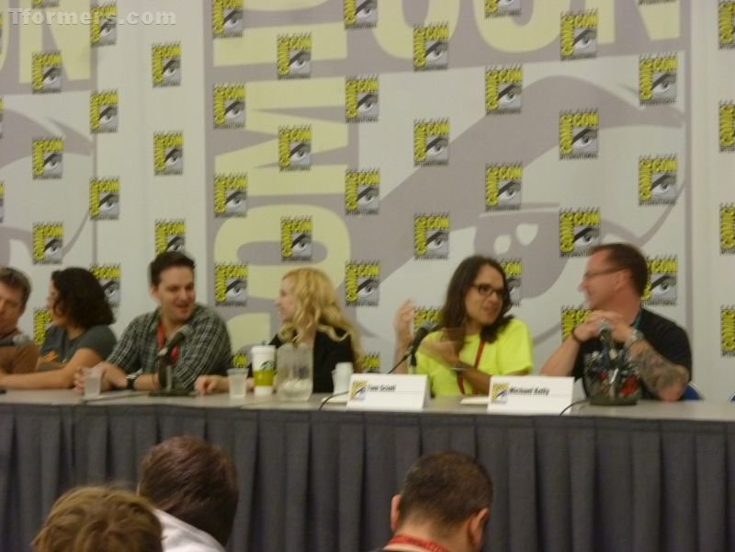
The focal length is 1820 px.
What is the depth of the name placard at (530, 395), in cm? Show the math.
Edges: (488, 393), (573, 396)
Actual span across the view ≈ 26.8 cm
Span in pixels = √((573 - 488)² + (396 - 393)²) = 85 px
Distance from the camera = focal length × actual span / span in pixels = 1820 × 26.8 / 85 = 573.8 cm
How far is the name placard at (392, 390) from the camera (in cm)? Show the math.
Edges: (348, 391), (429, 393)
Actual span across the view ≈ 26.4 cm
Span in pixels = √((429 - 348)² + (393 - 391)²) = 81 px
Distance from the camera = focal length × actual span / span in pixels = 1820 × 26.4 / 81 = 593.2 cm
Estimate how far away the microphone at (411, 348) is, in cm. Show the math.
Edges: (426, 322), (392, 373)
Actual span across the view ≈ 21.3 cm
Span in pixels = √((426 - 392)² + (373 - 322)²) = 61 px
Distance from the camera = focal length × actual span / span in pixels = 1820 × 21.3 / 61 = 635.5 cm
